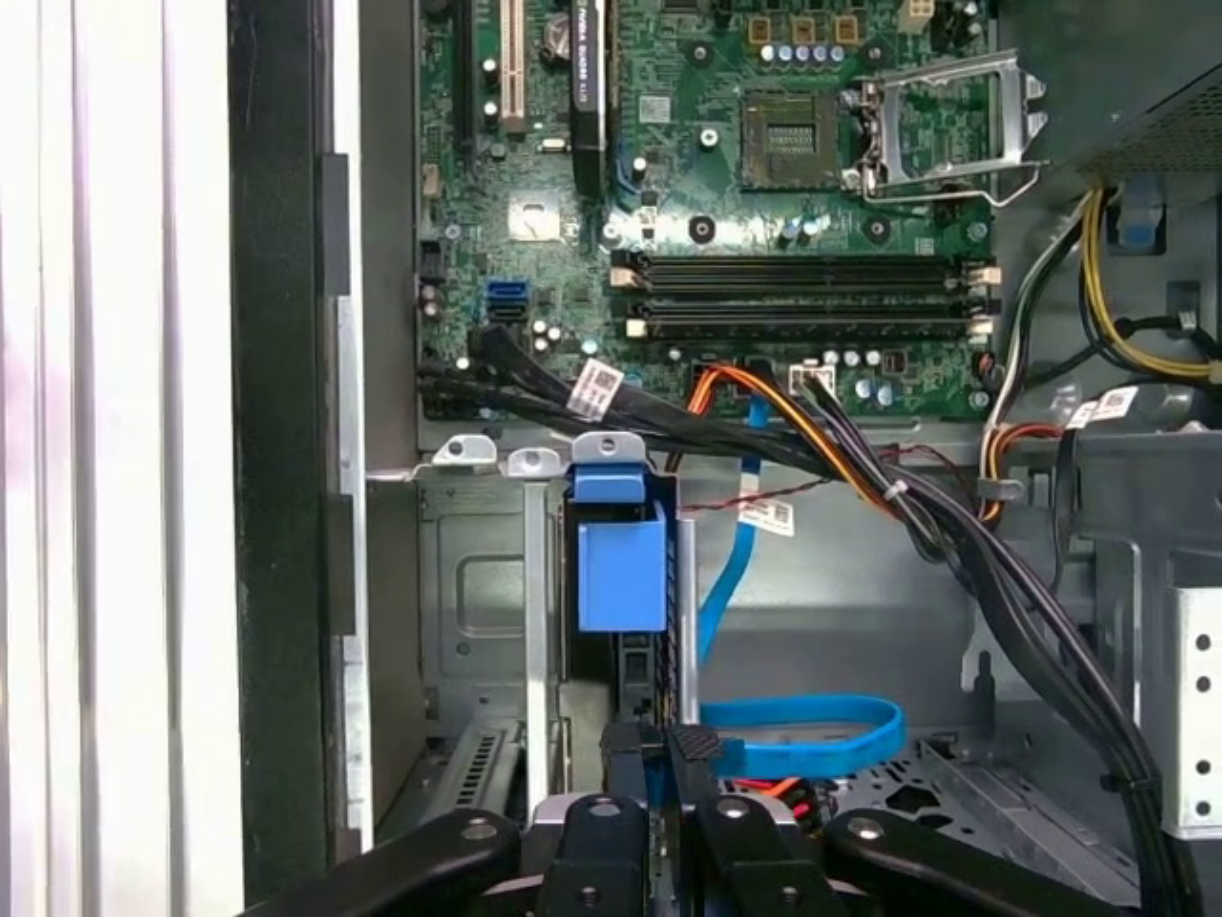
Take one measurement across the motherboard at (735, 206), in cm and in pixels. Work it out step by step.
Actual size ~ 24.4 cm
Endpoints: (422, 203), (989, 210)
Size in the image = sqrt((989 - 422)**2 + (210 - 203)**2) = 567 px
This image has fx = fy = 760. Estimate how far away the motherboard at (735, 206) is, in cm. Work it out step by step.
Distance = focal length * actual size / size in the image = 760 * 24.4 / 567 = 32.7 cm
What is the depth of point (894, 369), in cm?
32.0
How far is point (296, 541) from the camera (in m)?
0.166
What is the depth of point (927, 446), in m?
0.330
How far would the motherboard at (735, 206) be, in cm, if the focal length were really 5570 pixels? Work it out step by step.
Distance = focal length * actual size / size in the image = 5570 * 24.4 / 567 = 239.7 cm
